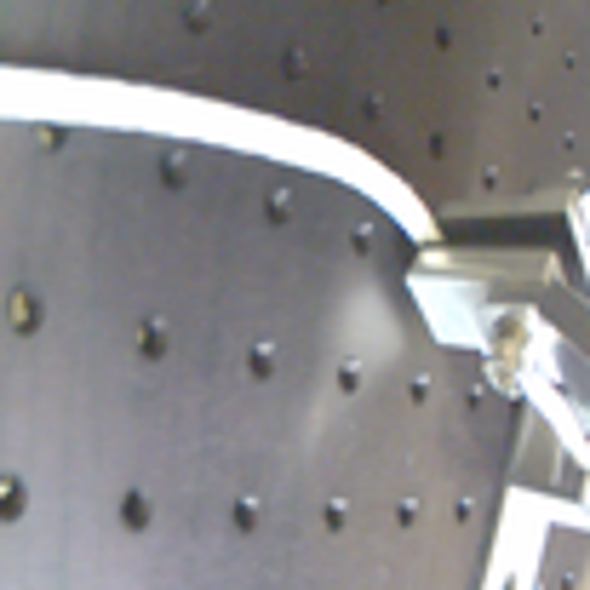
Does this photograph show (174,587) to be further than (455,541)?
No

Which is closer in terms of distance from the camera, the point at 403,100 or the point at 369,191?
the point at 369,191

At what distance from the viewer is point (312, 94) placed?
133mm

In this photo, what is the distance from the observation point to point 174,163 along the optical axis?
114 mm

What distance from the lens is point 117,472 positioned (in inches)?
4.19

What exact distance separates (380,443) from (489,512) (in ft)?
0.172

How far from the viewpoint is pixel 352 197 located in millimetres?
140

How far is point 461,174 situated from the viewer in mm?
165

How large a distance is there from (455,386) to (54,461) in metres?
0.108

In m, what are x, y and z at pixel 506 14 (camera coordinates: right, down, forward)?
(0.070, -0.069, 0.181)

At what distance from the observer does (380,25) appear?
0.147 meters

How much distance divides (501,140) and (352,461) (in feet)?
0.298

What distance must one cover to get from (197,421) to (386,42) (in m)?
0.085

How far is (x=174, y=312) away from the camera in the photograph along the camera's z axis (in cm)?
11.4

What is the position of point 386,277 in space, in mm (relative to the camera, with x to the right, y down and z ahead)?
(23, -3, 147)

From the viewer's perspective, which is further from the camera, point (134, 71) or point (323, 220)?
point (323, 220)

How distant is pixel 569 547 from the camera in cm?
20.6

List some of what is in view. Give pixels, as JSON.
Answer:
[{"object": "cable", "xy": [186, 117]}]
